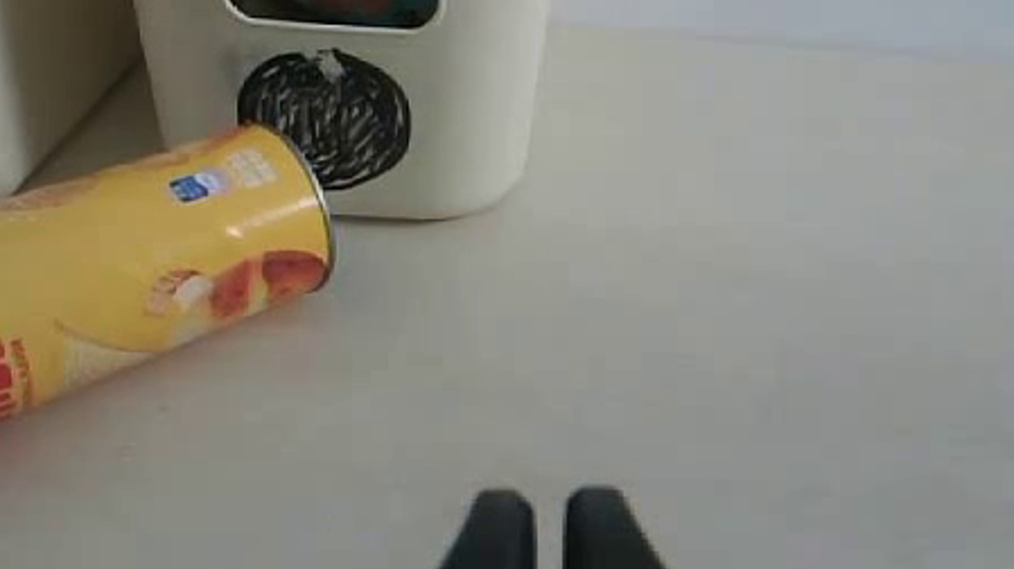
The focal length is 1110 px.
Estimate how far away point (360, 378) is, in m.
0.398
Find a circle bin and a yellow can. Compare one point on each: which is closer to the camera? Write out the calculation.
Circle bin: at (504, 114), depth ≈ 46.7 cm
Yellow can: at (62, 319), depth ≈ 34.5 cm
Comparison: 34.5 < 46.7
Closer: yellow can
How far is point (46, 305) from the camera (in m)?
0.341
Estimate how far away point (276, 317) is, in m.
0.422
